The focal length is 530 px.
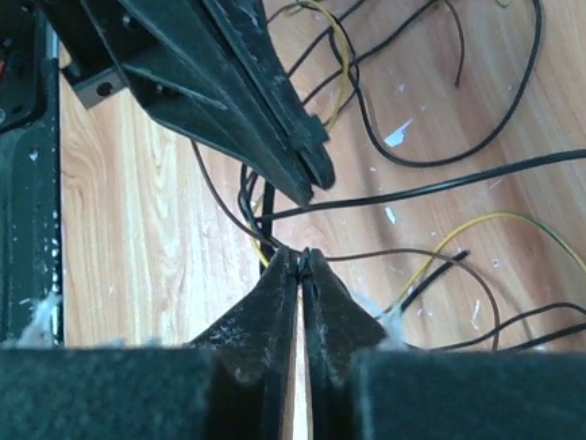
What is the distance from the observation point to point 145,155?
1.110ft

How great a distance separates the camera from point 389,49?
28.5 centimetres

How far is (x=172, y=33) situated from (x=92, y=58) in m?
0.059

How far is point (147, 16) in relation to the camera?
0.461 feet

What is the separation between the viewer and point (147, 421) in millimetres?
33

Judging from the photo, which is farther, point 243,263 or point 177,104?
point 243,263

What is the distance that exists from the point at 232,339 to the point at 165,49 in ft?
0.397

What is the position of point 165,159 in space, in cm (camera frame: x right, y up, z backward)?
(-8.0, 3.8, -33.0)

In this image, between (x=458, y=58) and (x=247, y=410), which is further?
(x=458, y=58)

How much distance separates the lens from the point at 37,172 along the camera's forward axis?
0.382 m

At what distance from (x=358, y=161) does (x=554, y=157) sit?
0.308 ft

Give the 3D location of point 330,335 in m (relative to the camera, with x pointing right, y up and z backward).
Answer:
(0.006, -0.019, -0.086)

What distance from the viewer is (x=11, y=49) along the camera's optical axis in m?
0.416

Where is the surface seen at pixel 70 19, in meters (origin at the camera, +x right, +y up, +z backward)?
(-0.074, 0.067, -0.173)

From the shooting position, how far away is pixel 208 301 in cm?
29.0

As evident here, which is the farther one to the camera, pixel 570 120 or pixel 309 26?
pixel 309 26

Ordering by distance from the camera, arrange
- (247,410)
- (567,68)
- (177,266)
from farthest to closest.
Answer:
1. (177,266)
2. (567,68)
3. (247,410)

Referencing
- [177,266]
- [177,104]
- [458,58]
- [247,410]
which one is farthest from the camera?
[177,266]

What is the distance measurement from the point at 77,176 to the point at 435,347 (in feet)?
0.847

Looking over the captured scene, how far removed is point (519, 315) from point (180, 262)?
0.181 meters

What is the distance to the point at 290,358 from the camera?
7.5 centimetres

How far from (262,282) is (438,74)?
197mm

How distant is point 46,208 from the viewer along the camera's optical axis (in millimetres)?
368
